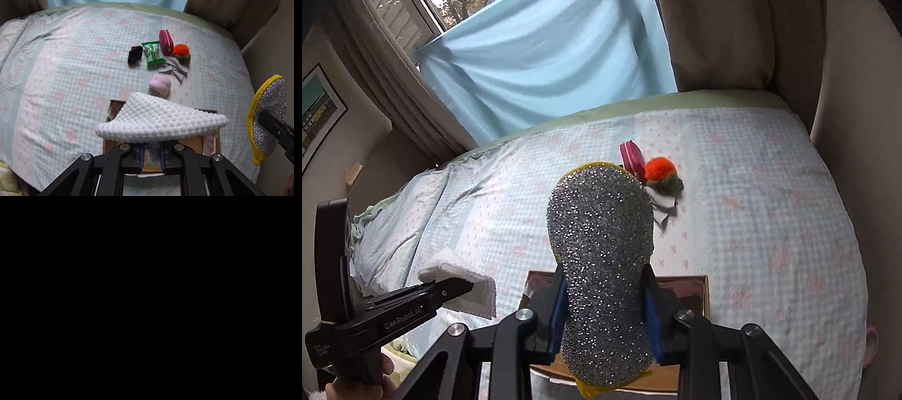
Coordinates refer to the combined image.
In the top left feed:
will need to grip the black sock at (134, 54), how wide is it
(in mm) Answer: about 50 mm
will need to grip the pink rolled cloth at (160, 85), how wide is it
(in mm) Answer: about 73 mm
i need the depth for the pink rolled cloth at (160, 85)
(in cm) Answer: about 41.7 cm
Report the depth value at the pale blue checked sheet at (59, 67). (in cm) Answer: about 41.8 cm
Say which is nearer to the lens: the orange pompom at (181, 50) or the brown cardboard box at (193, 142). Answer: the brown cardboard box
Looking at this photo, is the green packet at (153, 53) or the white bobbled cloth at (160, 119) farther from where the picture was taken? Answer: the green packet
